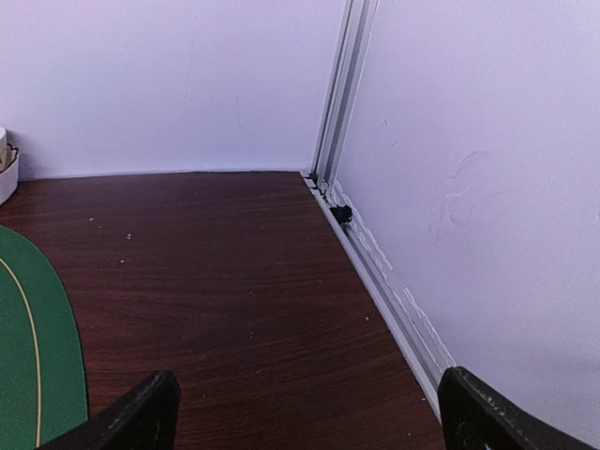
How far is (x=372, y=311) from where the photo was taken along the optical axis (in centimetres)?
26.9

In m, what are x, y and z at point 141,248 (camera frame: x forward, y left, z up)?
(0.277, 0.157, -0.025)

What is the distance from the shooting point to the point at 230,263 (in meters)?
0.287

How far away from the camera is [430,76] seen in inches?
10.54

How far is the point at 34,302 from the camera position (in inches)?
7.65

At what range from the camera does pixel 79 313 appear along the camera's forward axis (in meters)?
0.204

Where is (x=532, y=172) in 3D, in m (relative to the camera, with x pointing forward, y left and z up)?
(0.180, -0.158, 0.035)

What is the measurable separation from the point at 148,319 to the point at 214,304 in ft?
0.182

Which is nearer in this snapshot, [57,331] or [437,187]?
[57,331]

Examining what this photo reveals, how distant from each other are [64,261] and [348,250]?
0.955ft

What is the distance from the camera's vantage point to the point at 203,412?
0.562ft

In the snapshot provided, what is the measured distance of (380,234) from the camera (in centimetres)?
37.4

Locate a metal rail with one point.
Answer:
[375, 272]

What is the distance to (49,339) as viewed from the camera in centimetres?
17.5

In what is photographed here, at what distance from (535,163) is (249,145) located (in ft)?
1.175

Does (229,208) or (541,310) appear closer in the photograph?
(541,310)

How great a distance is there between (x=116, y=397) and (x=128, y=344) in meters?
0.044
